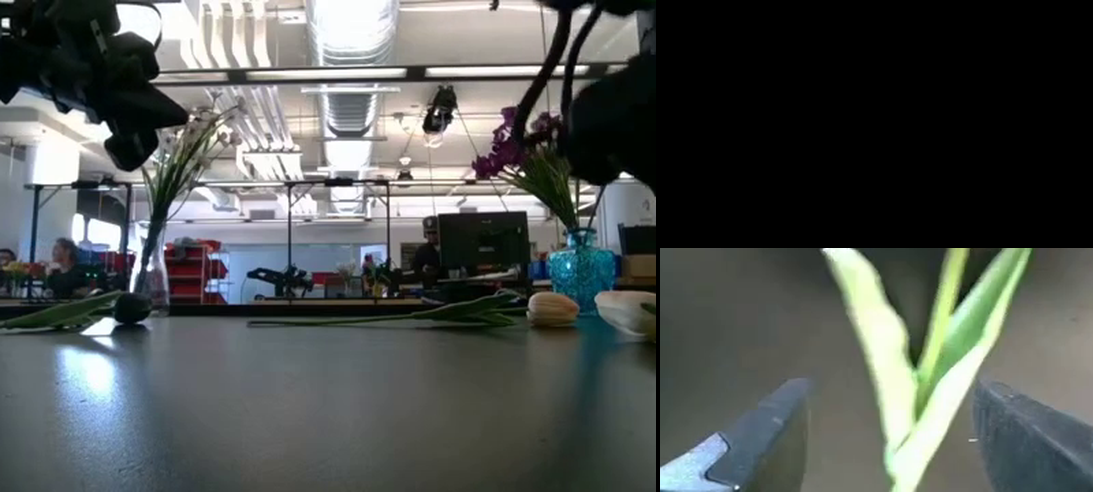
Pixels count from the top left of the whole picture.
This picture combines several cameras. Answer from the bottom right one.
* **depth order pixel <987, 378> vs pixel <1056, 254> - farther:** Pixel <987, 378>
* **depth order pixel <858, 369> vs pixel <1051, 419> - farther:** Pixel <858, 369>
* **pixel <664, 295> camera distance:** 13.8 centimeters
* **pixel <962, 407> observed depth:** 14.9 centimeters
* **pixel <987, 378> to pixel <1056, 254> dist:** 4.4 centimeters
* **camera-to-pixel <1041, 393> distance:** 14.5 centimeters
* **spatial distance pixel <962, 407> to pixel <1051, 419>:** 6.6 centimeters
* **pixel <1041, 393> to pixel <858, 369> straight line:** 6.1 centimeters
